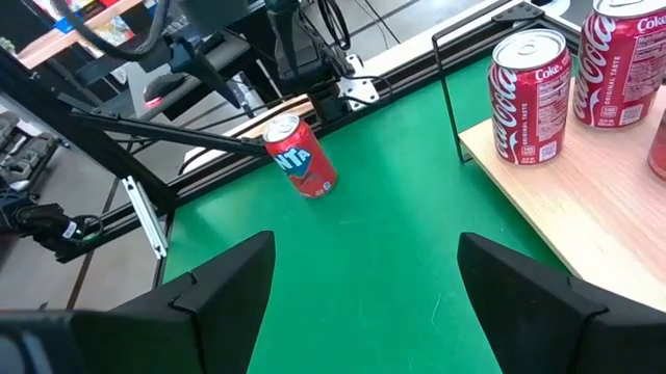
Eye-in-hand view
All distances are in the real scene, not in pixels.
distance from point 510,89 to point 633,228 is roughly 154 mm
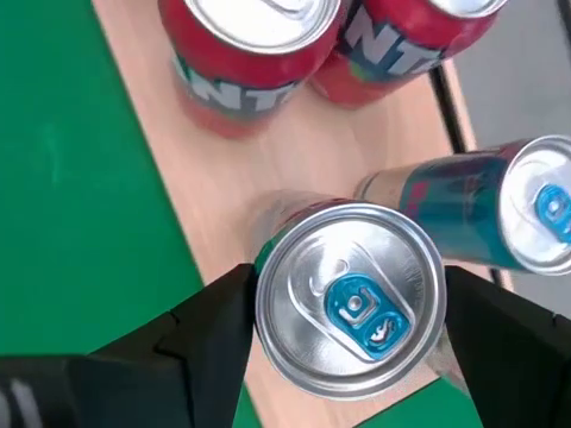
distance from point 230,29 to point 502,114 is roughly 1251 mm
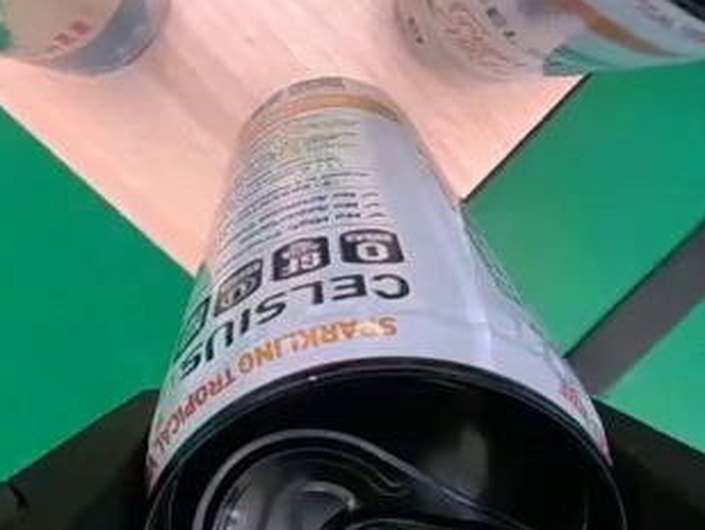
distance from point 564,140 to point 459,42 is roughly 124 mm
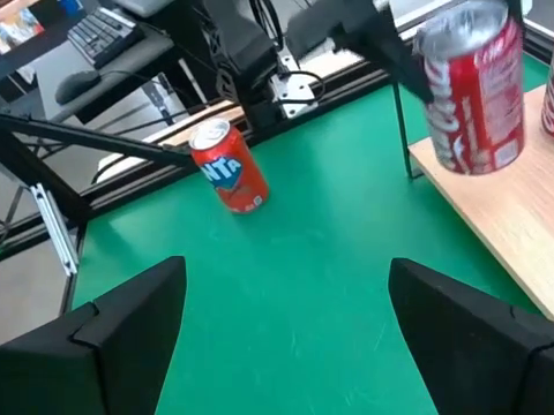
distance from point 484,236 to point 94,352 is roughly 346 mm
